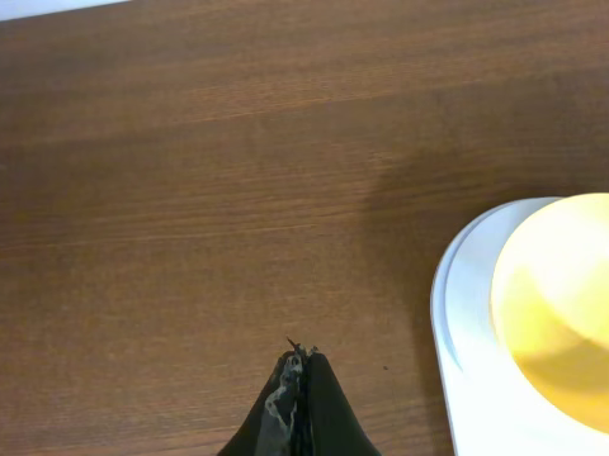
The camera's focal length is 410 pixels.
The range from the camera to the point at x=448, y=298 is 25.7 centimetres.
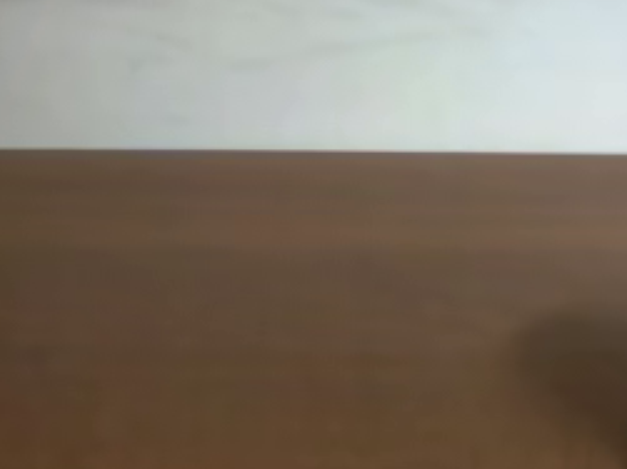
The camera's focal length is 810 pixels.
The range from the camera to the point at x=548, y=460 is 35.5 centimetres.
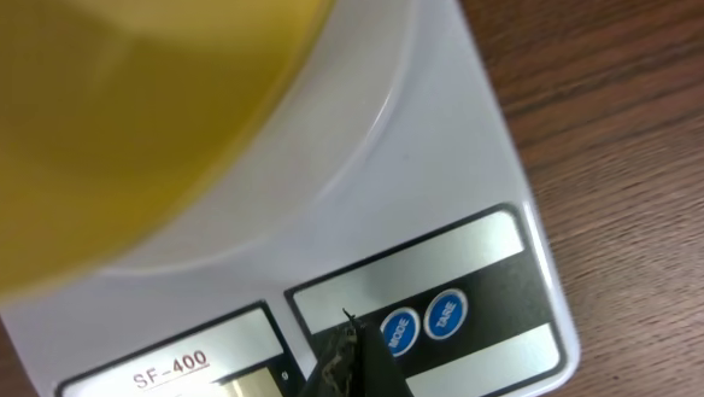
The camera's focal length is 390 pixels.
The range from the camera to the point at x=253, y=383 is 11.5 centimetres.
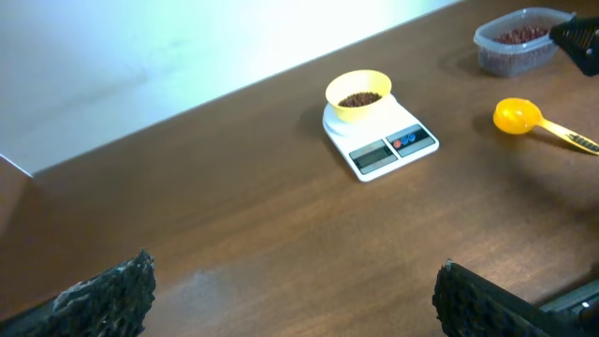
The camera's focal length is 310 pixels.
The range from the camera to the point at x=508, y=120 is 49.7 centimetres.
